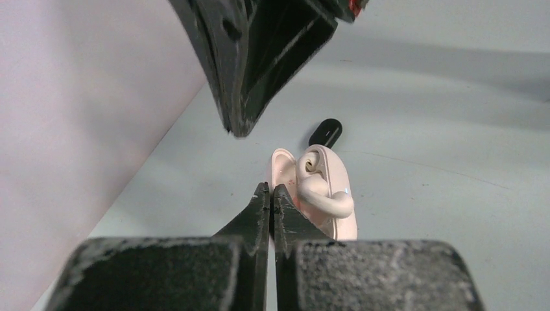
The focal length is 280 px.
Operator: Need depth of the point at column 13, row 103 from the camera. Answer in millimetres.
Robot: 417 mm.
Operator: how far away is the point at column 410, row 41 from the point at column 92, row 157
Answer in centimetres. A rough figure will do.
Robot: Best guess: 63 cm.
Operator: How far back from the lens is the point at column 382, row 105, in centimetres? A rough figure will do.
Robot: About 46 cm.
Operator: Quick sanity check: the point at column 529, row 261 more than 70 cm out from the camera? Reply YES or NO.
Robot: NO
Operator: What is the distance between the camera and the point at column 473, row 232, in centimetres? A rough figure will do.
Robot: Around 33 cm.
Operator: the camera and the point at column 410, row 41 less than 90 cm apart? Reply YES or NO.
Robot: YES
